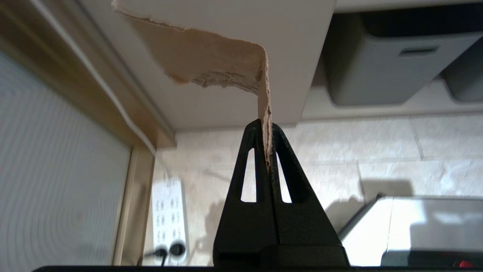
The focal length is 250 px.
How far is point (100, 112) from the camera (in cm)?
54.8
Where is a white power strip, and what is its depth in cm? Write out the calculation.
Pixel: (166, 192)
Opposite edges: (153, 223), (185, 220)
Apparent span = √((185 − 153)² + (223 − 220)²) = 32 px
Actual span ≈ 9.3 cm
Depth = focal length × actual span / apparent span = 250 × 9.3 / 32 = 72.7 cm
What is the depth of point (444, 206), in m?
0.451
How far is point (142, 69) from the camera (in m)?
0.536
